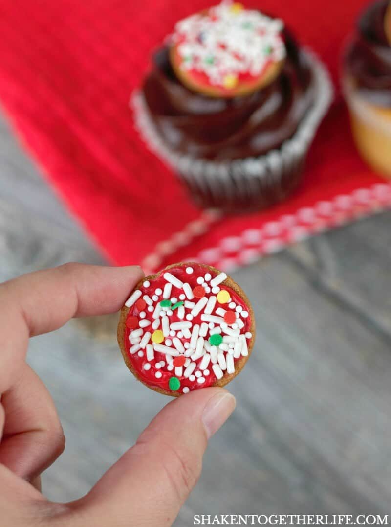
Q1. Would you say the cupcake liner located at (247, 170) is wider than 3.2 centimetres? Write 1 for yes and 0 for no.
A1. 1

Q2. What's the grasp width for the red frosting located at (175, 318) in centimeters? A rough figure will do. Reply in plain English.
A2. About 3 centimetres.

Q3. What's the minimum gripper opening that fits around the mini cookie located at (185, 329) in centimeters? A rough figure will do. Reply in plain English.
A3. I'd say 4 centimetres.

